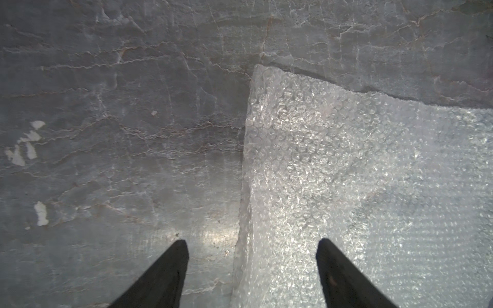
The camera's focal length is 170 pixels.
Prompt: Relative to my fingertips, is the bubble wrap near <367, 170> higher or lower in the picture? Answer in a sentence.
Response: In the picture, the bubble wrap near <367, 170> appears higher than the fingertips.

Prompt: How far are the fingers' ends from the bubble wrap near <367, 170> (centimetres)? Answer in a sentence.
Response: From the end effector fingertips to the bubble wrap near <367, 170> it is 17.5 cm.

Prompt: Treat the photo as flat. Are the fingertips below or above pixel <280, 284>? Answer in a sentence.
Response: The fingertips appear above pixel <280, 284> in the photo.

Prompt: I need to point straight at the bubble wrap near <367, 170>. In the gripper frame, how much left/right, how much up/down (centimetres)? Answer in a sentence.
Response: The alignment correction needed for the bubble wrap near <367, 170> in the tool frame is 13.7 cm right and 2.0 cm down.

